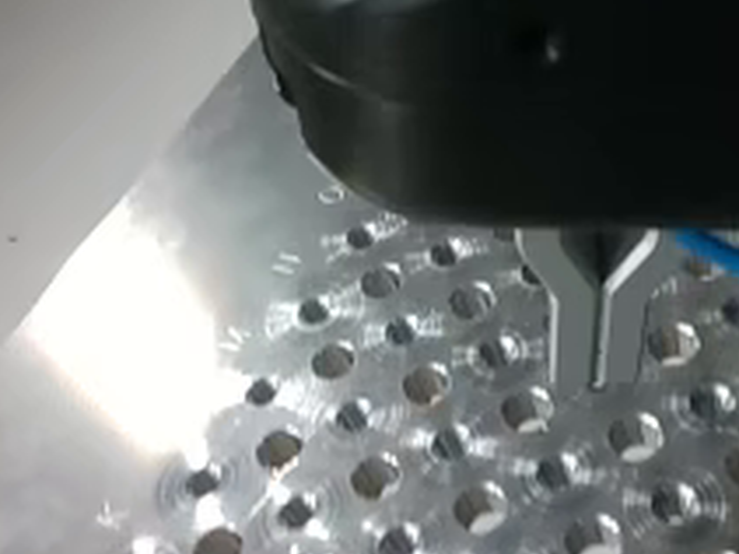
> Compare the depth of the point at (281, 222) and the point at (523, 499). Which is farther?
point at (281, 222)
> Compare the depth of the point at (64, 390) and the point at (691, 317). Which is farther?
point at (64, 390)
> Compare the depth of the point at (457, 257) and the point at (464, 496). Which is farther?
point at (457, 257)
